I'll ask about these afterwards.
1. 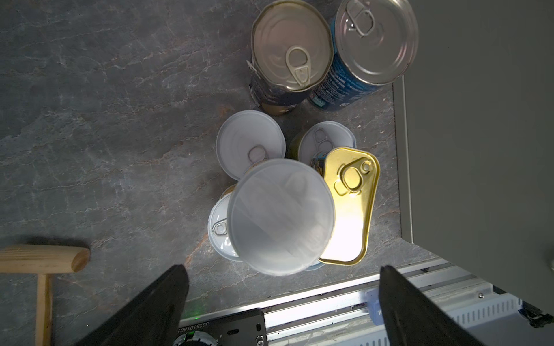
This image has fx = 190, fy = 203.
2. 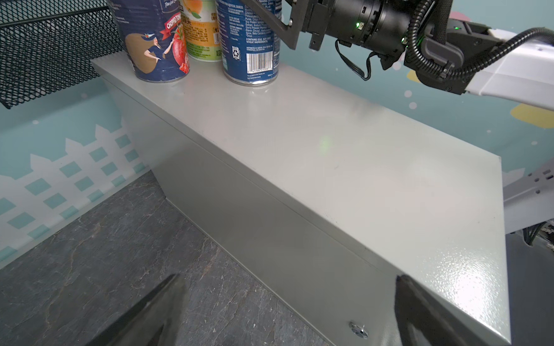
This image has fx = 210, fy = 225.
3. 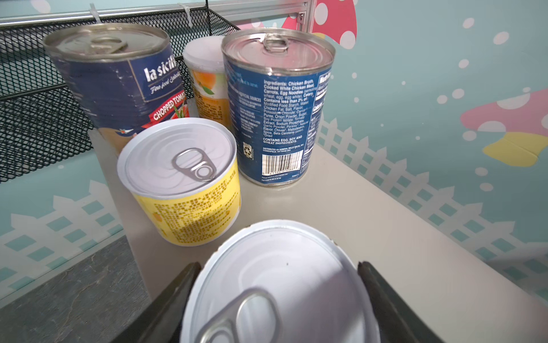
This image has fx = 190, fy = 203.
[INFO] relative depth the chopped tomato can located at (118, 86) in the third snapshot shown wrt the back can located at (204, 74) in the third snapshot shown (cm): -5.4
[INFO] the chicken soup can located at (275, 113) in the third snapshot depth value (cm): 13.5
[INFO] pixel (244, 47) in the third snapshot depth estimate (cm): 13.8
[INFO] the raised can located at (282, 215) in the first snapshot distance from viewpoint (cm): 12.7
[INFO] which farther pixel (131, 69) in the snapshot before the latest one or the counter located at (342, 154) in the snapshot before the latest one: pixel (131, 69) in the snapshot before the latest one
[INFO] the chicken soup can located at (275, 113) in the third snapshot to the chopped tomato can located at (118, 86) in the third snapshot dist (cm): 10.9
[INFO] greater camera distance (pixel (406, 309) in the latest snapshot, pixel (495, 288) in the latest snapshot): pixel (495, 288) in the latest snapshot
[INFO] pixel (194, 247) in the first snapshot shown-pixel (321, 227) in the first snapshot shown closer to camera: pixel (321, 227) in the first snapshot shown
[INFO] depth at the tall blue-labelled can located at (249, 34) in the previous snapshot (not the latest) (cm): 26.4
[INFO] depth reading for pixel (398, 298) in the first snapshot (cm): 7.8
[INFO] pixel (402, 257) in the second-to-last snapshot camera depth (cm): 16.4
